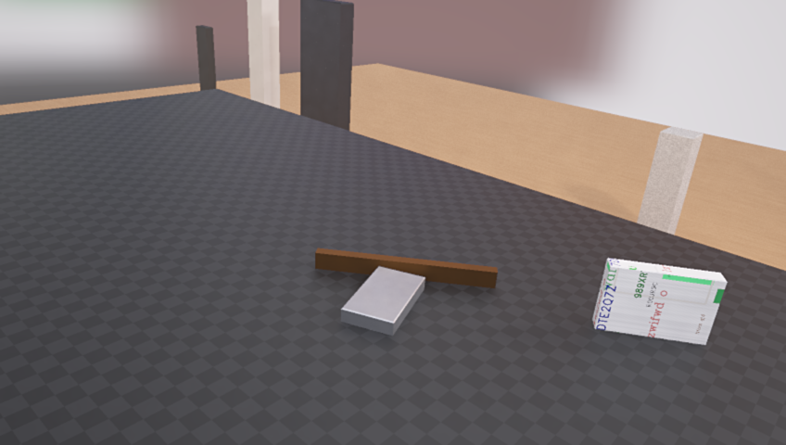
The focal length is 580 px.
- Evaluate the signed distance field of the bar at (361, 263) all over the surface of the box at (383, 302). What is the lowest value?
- 0.6 centimetres.
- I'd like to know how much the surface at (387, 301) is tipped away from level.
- 0°.
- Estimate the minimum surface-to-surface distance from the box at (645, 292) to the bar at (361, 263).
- 9.6 centimetres.
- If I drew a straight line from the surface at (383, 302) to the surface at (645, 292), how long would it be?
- 22.9 centimetres.
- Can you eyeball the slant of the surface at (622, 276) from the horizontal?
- 90°.
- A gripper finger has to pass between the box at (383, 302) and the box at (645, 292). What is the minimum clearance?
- 16.0 centimetres.
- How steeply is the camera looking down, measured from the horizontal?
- 24°.
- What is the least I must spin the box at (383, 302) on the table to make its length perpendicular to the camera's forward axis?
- 69°.
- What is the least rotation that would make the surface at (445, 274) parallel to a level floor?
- 90°.
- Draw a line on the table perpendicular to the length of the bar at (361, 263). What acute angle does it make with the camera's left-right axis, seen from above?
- 85°.
